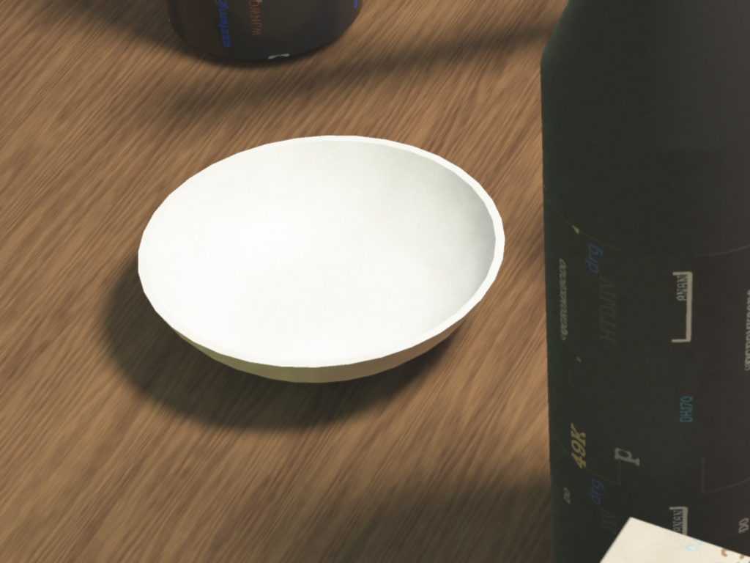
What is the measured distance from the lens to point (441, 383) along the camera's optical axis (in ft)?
3.012

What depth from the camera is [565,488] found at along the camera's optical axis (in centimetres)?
81.0

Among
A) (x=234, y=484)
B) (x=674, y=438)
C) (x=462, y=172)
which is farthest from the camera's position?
(x=462, y=172)

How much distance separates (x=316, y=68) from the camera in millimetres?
1066

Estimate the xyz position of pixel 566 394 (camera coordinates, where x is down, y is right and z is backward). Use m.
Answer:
(0.033, 0.056, -0.784)

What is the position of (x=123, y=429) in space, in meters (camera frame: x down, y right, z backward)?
(0.050, -0.085, -0.909)

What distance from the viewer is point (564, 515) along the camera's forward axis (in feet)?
2.689

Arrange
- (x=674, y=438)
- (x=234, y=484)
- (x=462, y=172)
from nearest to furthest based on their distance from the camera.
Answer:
(x=674, y=438)
(x=234, y=484)
(x=462, y=172)

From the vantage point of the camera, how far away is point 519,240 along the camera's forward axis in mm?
975

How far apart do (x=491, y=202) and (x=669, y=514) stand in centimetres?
18.7

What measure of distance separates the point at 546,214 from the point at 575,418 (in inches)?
2.59

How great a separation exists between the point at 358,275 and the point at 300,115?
0.349 ft

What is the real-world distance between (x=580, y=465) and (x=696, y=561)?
0.179 ft

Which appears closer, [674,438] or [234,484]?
[674,438]

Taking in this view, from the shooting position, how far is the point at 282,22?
1053 mm

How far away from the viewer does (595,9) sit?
70.7cm

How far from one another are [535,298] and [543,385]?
1.80 inches

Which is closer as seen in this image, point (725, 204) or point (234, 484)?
point (725, 204)

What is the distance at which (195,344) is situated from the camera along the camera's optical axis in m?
0.898

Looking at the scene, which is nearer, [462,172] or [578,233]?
[578,233]

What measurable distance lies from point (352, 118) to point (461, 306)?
0.140 metres

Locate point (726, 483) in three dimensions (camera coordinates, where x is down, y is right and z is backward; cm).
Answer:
(5.9, 10.2, -78.3)

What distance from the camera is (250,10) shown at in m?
1.048
